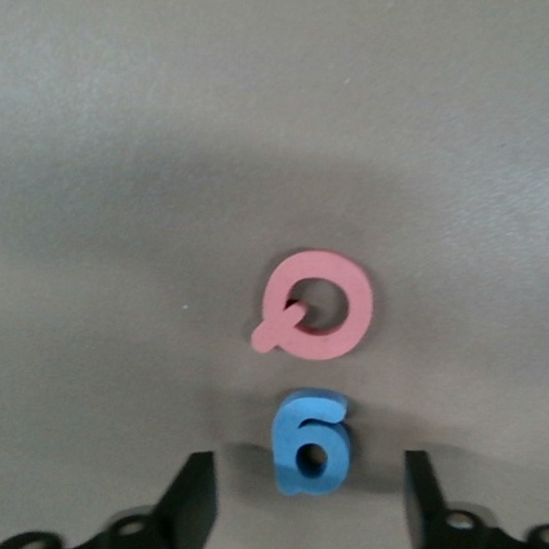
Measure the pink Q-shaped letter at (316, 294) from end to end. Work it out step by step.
Physical span ≈ 3.2 cm
Endpoints: (307, 357), (323, 250)
Apparent span = sqrt((323 - 307)^2 + (357 - 250)^2) = 108 px
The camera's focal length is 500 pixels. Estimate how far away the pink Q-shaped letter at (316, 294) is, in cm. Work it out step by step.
Depth = focal length * physical span / apparent span = 500 * 3.2 / 108 = 14.8 cm
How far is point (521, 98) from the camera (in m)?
0.142
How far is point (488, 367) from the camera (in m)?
0.156
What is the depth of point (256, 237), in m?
0.151
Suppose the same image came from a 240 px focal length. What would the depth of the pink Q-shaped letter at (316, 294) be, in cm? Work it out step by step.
Depth = focal length * physical span / apparent span = 240 * 3.2 / 108 = 7.1 cm
